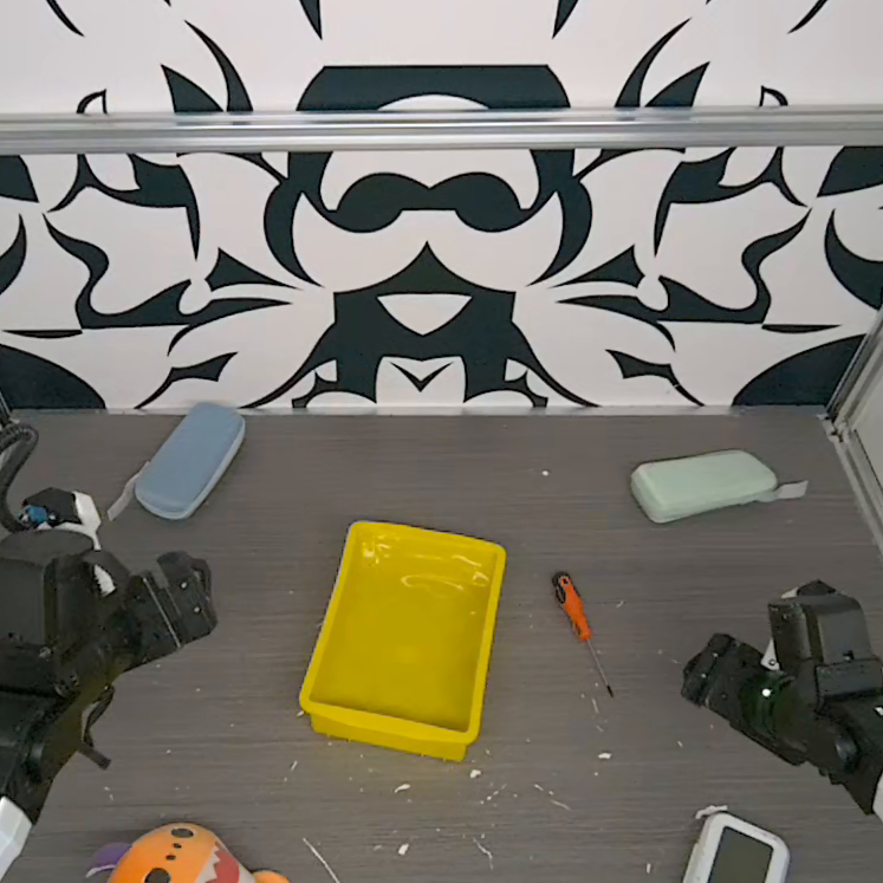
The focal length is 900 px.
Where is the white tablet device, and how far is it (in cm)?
(733, 877), 80.3 cm
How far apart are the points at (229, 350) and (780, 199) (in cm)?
70.4
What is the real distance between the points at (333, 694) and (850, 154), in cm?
82.3
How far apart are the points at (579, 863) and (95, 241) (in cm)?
87.5
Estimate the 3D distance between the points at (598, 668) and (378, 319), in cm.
52.1
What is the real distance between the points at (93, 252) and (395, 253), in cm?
36.4
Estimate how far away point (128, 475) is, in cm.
113.4
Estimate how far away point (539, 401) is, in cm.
127.4
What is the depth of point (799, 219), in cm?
106.3
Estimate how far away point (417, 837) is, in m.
0.871
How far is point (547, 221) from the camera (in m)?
1.064
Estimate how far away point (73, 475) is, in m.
1.175
